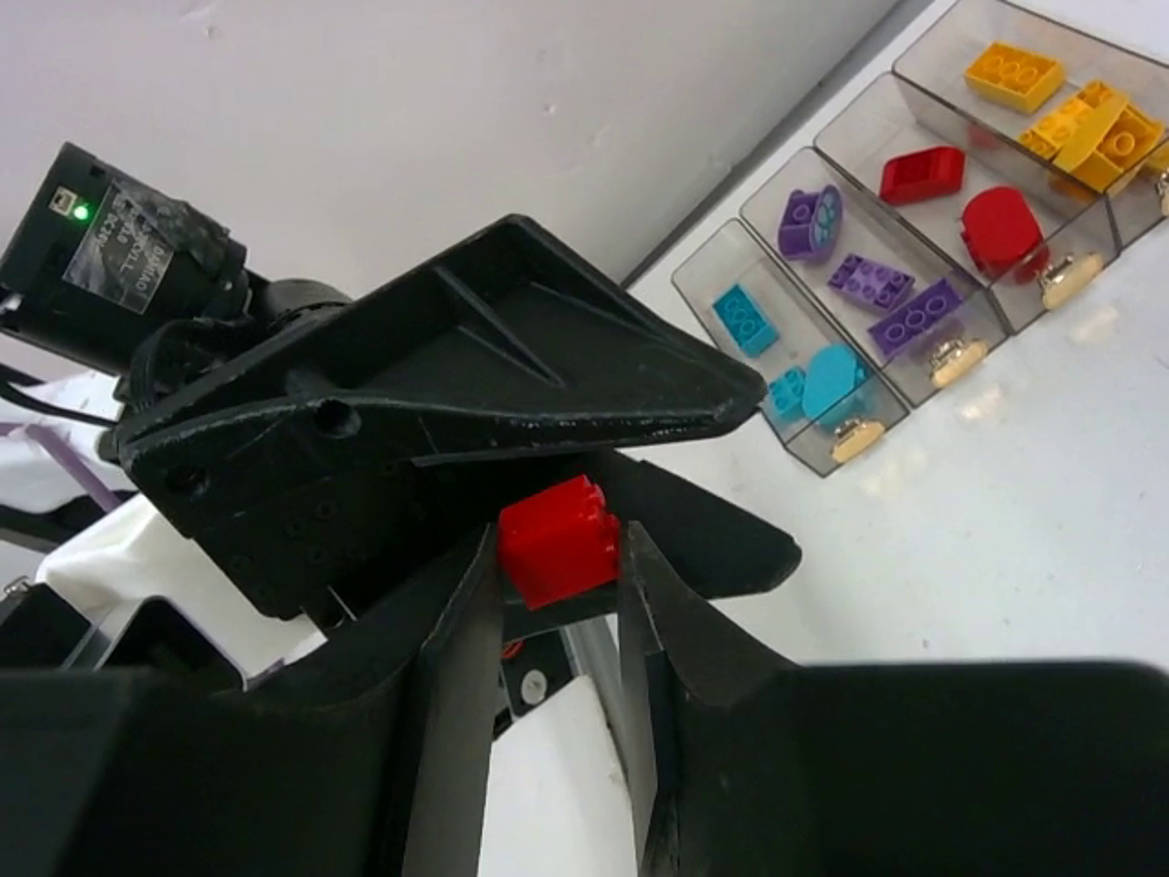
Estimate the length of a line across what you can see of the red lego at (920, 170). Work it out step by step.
Physical size ~ 3.9 cm
Edges: (916, 151), (927, 198)
Size in pixels = sqrt((927 - 916)**2 + (198 - 151)**2) = 48 px
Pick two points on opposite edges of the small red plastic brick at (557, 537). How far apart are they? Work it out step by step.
Physical size ~ 2.1 cm
Edges: (539, 494), (580, 592)
Size in pixels = sqrt((580 - 539)**2 + (592 - 494)**2) = 106 px
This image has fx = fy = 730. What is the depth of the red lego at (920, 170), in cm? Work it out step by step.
Distance from the camera = focal length * physical size / size in pixels = 730 * 3.9 / 48 = 59.3 cm
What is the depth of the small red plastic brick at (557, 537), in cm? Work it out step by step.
Distance from the camera = focal length * physical size / size in pixels = 730 * 2.1 / 106 = 14.5 cm
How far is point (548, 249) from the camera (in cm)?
16.3
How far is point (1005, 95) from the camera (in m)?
0.536
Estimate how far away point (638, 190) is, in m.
0.789
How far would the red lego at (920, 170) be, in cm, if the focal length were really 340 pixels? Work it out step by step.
Distance from the camera = focal length * physical size / size in pixels = 340 * 3.9 / 48 = 27.6 cm
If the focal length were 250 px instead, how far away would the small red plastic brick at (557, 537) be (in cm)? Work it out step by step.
Distance from the camera = focal length * physical size / size in pixels = 250 * 2.1 / 106 = 5.0 cm
